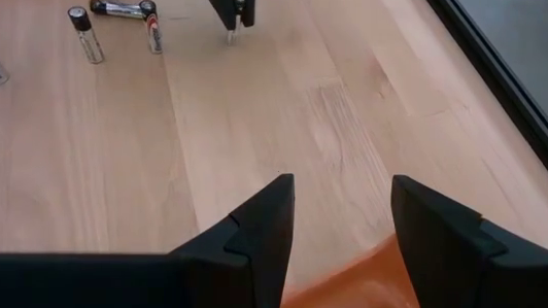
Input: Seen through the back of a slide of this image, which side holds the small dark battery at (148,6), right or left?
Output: right
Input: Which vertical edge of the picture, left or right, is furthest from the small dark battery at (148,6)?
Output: right
